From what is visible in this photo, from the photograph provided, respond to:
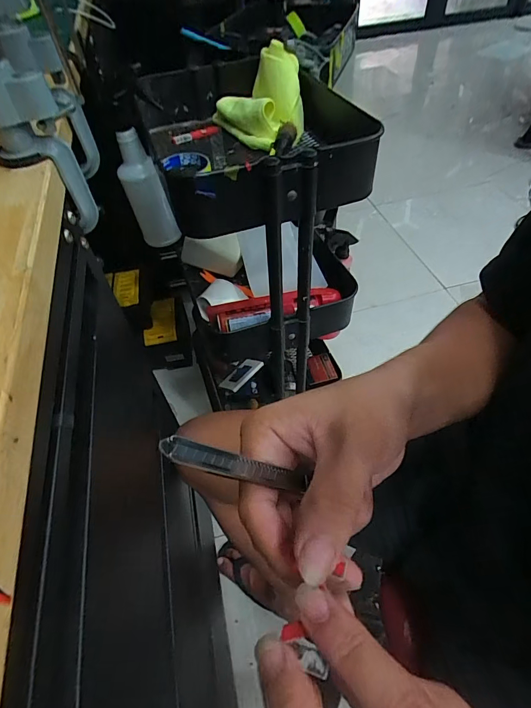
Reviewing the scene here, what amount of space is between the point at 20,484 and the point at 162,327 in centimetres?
100.1

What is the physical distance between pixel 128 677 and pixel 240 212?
65.7cm

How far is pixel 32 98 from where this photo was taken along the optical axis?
0.311 m

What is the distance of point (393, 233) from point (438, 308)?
42.2 centimetres

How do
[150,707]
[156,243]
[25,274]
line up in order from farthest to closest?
1. [156,243]
2. [150,707]
3. [25,274]

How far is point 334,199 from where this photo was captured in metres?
0.542

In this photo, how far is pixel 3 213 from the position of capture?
0.291 metres

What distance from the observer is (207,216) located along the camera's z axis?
0.491m

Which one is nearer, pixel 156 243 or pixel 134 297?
pixel 156 243

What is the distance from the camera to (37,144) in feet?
1.108

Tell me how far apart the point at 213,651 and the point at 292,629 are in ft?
2.107

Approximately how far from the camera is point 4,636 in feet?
0.488

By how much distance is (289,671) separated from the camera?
13.0 cm

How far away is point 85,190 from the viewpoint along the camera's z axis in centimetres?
38.3

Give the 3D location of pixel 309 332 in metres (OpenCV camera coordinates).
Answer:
(0.082, -0.040, 0.722)

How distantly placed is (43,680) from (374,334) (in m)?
1.208

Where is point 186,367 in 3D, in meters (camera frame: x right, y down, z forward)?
(-0.251, 0.042, 1.216)

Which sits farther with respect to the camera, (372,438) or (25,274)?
(25,274)

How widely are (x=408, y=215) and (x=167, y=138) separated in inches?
46.85

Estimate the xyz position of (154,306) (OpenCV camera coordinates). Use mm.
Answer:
(-346, -147, 1196)

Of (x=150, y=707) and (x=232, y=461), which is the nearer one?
(x=232, y=461)

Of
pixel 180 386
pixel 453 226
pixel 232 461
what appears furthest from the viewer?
pixel 453 226

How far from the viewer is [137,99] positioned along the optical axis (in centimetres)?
66.7
